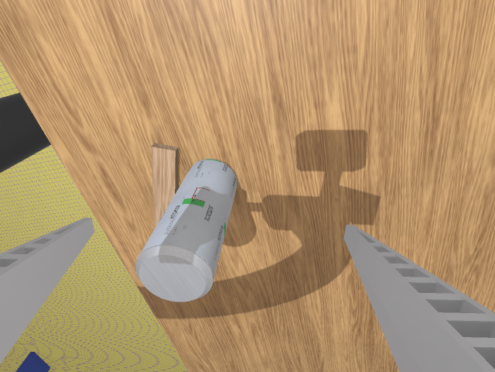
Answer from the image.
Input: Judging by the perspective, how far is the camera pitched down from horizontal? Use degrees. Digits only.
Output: 59
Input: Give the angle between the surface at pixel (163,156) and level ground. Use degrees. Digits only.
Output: 0
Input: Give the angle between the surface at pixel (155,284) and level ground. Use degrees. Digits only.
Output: 0
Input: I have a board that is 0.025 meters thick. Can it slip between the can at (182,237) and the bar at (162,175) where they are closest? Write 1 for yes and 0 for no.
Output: 0
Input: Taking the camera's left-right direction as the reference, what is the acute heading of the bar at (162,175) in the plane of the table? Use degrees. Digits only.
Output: 82
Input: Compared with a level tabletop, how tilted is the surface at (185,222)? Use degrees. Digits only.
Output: 90
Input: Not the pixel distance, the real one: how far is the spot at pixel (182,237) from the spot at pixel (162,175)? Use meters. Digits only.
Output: 0.127
